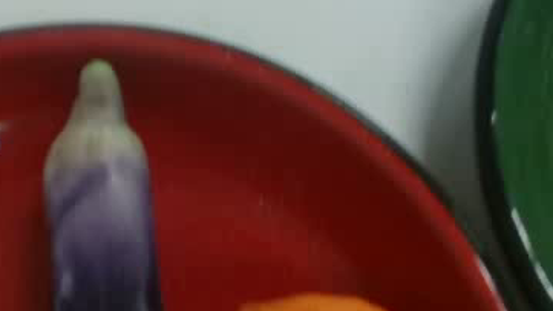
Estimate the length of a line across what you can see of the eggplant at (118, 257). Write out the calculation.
Real span ≈ 2.7 cm
Edge pixels: (53, 266), (155, 253)
Span in the image = √((155 - 53)² + (266 - 253)²) = 103 px
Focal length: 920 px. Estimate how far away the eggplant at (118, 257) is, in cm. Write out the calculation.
Distance from the camera = focal length × real span / span in the image = 920 × 2.7 / 103 = 24.1 cm
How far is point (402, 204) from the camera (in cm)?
24.5
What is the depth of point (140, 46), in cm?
26.9
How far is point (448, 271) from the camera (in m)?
0.236
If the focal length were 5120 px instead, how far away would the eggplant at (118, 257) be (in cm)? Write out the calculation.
Distance from the camera = focal length × real span / span in the image = 5120 × 2.7 / 103 = 134.2 cm
